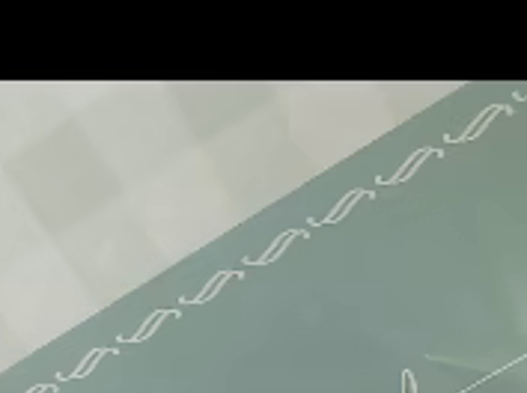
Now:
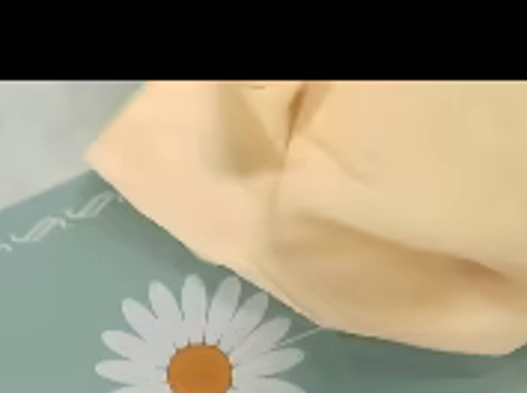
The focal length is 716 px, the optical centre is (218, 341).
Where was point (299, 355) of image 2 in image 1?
out of view
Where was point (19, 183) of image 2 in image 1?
out of view
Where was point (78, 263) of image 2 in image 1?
out of view
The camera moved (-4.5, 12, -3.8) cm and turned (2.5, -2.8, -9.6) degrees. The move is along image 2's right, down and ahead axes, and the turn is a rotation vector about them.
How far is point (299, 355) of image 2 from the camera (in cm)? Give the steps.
Same point in image 1: out of view, so can't triangulate
Estimated depth ≈ 41.5 cm
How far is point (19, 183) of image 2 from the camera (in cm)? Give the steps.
Same point in image 1: out of view, so can't triangulate
Estimated depth ≈ 39.6 cm
